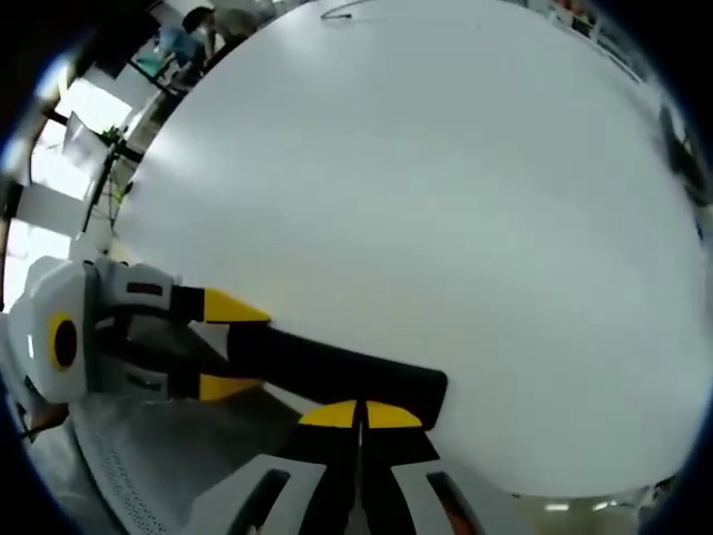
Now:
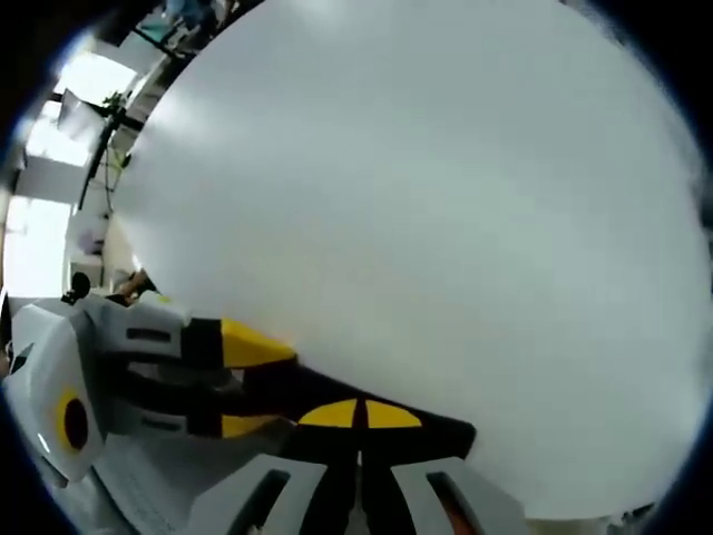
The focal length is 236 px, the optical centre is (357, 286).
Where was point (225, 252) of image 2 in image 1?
[216, 248]
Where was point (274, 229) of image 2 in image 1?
[256, 222]
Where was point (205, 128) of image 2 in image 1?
[200, 153]
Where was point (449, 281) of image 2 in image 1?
[401, 240]
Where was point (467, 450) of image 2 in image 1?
[442, 400]
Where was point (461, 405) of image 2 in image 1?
[433, 359]
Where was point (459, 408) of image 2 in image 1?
[431, 363]
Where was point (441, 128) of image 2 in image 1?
[388, 126]
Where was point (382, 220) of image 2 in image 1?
[341, 201]
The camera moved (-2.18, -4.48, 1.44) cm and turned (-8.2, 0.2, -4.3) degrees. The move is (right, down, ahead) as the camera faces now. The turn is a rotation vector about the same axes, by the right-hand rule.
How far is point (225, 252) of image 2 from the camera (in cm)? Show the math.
Same point in image 1: (216, 248)
Lens distortion: too large to triangulate
Depth ≈ 17.0 cm
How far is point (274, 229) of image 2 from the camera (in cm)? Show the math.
Same point in image 1: (256, 222)
Lens distortion: too large to triangulate
Depth ≈ 15.7 cm
